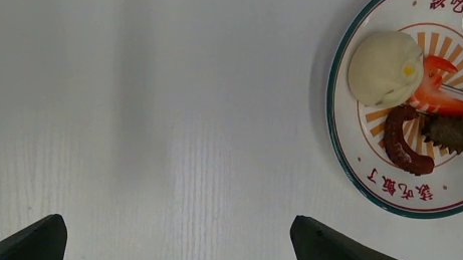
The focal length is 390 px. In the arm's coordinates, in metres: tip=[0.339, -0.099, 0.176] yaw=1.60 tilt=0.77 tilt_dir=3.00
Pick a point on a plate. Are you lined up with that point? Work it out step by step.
Plate: at (451, 10)
Spot straight below the gripper: (149, 178)
Error right in the picture ≈ 0.247 m
Error up in the picture ≈ 0.139 m
Picture right, in the arm's axes = (cos(yaw), sin(yaw)) = (cos(1.60), sin(1.60)) = (-0.029, 1.000)
Picture up, in the arm's axes = (-sin(yaw), cos(yaw)) = (-1.000, -0.029)
Move = error right · picture right + error up · picture up = 0.247 · (-0.029, 1.000) + 0.139 · (-1.000, -0.029) = (-0.146, 0.243) m
New position = tip + move = (0.339, -0.099) + (-0.146, 0.243) = (0.193, 0.144) m
Distance to move = √((-0.146)² + 0.243²) = 0.283 m
Lined up (within 0.02 m)? 0.283 ≥ 0.02, so no
